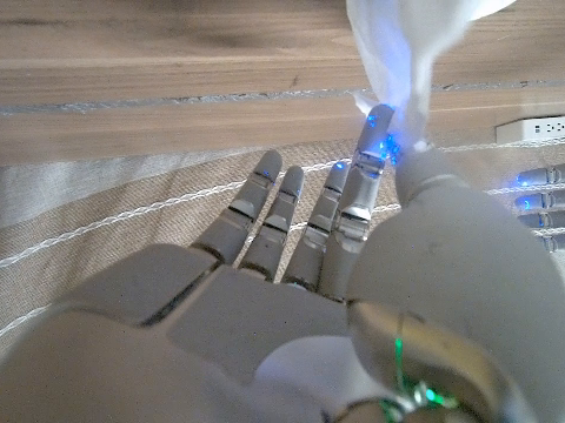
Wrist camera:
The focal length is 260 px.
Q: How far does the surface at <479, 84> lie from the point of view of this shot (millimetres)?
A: That's 294 mm.
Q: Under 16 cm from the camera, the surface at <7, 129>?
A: no
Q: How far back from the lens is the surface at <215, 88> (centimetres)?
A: Depth: 26.4 cm.
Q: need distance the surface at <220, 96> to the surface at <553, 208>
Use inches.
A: Approximately 13.8 in.
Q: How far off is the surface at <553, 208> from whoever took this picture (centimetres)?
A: 22.7 cm or so.
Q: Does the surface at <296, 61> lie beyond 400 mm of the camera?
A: no
